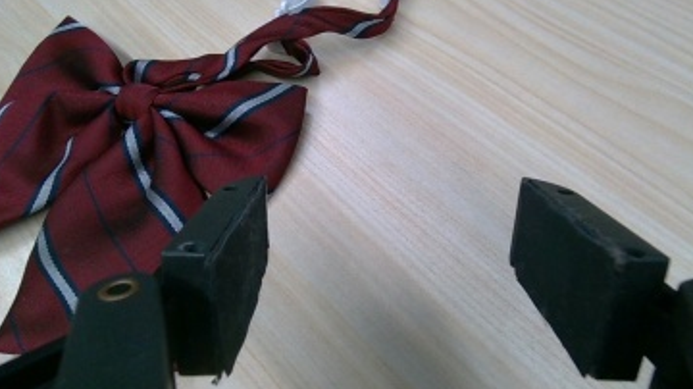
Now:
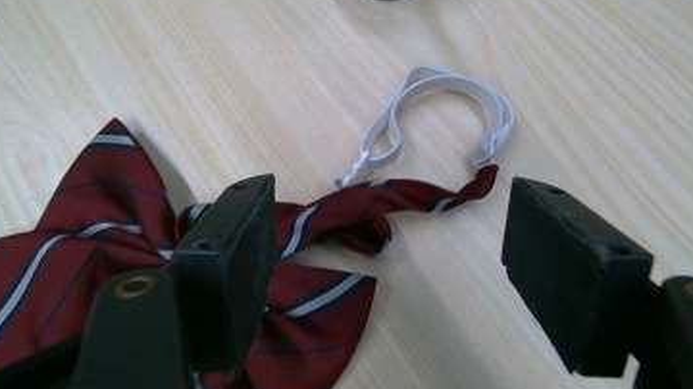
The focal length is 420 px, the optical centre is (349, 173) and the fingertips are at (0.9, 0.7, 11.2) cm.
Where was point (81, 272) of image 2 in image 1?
[37, 117]
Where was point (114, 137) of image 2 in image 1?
[68, 26]
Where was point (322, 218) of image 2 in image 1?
[250, 42]
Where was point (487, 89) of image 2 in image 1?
out of view
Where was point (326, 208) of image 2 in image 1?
[253, 35]
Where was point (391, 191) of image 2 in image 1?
[311, 17]
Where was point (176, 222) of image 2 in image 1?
[123, 71]
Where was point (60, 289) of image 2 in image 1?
[17, 133]
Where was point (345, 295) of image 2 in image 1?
[277, 97]
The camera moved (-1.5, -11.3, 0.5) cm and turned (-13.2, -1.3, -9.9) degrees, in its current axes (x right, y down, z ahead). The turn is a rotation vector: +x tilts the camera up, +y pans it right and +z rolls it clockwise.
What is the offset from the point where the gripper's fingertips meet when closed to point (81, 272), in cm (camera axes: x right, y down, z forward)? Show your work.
Same point in image 1: (37, 117)
Lens distortion: small
Corrected for the turn = (37, 117) rotated by (13.2, 1.3, 9.9) degrees = (52, -41)
Parallax in y = -41 - 272 = -313 px
Pixels from centre = -41 - 173 = -214 px
Depth = (focal length * move down - pixels from centre * move ahead) / parallax = (420 * (-11.3) - (-214) * 0.5) / (-313) = (-4746 - (-107)) / (-313) = -4639 / (-313) = 14.8 cm
Right of the camera = (x - centre x) * depth / focal length = (81 - 349) * 14.8 / 420 = -9.4 cm
Down from the camera = (y - centre y) * depth / focal length = (272 - 173) * 14.8 / 420 = 3.5 cm
Offset = (right, down, depth) - fingertips = (-9.4, 3.5, 14.8) - (0.9, 0.7, 11.2) = (-10.3, 2.8, 3.6) cm
Between the fingers? no
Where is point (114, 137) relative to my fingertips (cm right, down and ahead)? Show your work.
Same point in image 1: (68, 26)
Lens distortion: small
Corrected for the turn = (68, 26) rotated by (13.2, 1.3, 9.9) degrees = (87, -145)
Parallax in y = -145 - 137 = -282 px
Pixels from centre = -145 - 173 = -318 px
Depth = (focal length * move down - pixels from centre * move ahead) / parallax = (420 * (-11.3) - (-318) * 0.5) / (-282) = (-4746 - (-159)) / (-282) = -4587 / (-282) = 16.3 cm
Right of the camera = (x - centre x) * depth / focal length = (114 - 349) * 16.3 / 420 = -9.1 cm
Down from the camera = (y - centre y) * depth / focal length = (137 - 173) * 16.3 / 420 = -1.4 cm
Offset = (right, down, depth) - fingertips = (-9.1, -1.4, 16.3) - (0.9, 0.7, 11.2) = (-10.0, -2.1, 5.1) cm
Between the fingers? no
